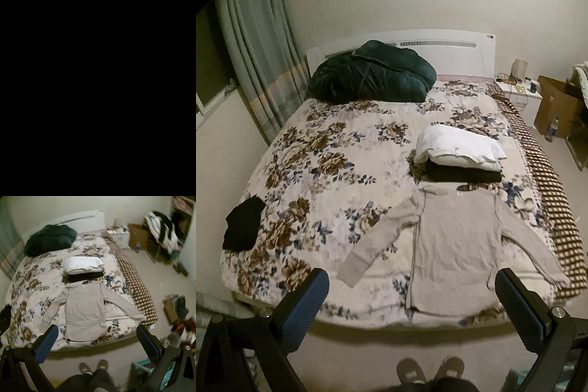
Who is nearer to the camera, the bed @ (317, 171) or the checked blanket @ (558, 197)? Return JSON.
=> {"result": "checked blanket"}
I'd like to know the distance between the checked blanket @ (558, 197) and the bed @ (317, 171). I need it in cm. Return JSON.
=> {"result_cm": 115.3}
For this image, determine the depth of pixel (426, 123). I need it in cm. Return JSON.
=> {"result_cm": 110.6}
